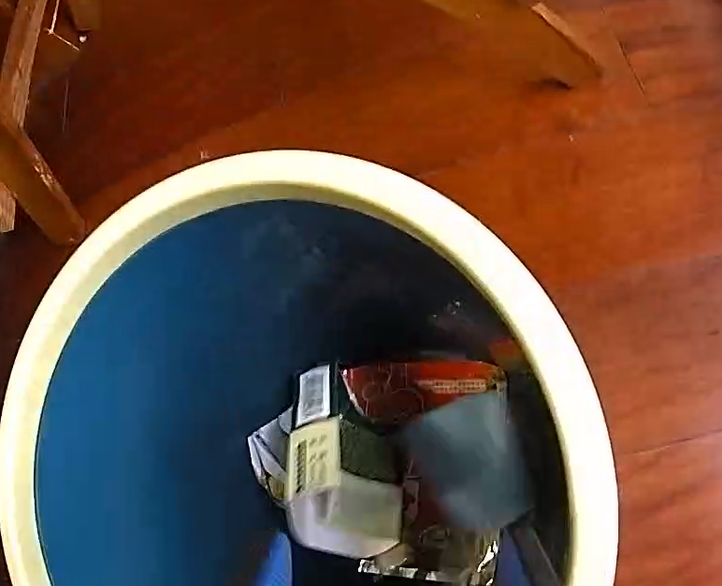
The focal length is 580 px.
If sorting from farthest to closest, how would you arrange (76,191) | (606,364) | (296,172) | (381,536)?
(76,191), (606,364), (381,536), (296,172)

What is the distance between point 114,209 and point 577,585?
52.5cm

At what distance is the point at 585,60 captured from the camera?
374mm

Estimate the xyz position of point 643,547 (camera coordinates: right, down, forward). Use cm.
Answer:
(19.1, 16.5, 32.2)

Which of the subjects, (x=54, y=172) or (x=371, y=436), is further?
(x=54, y=172)

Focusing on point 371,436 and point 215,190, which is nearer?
point 215,190

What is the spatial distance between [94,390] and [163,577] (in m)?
0.10

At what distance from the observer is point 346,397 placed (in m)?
0.33

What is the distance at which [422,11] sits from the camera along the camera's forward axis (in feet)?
1.52

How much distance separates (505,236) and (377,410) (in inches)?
6.21

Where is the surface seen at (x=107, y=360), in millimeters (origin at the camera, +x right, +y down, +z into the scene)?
(-114, 27, 238)

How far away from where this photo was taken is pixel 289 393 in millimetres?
364

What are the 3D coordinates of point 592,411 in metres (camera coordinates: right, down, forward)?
(0.062, 0.030, 0.142)

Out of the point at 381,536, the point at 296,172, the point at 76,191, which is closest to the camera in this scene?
the point at 296,172

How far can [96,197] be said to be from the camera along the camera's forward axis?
54.0 cm

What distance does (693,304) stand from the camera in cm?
34.9

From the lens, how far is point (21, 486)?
0.20 metres

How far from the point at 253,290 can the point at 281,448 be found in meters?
0.14

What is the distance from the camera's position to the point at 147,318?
0.24m

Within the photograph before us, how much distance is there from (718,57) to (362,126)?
304 mm

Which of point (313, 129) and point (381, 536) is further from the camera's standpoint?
point (313, 129)

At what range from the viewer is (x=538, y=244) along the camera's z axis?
0.39m
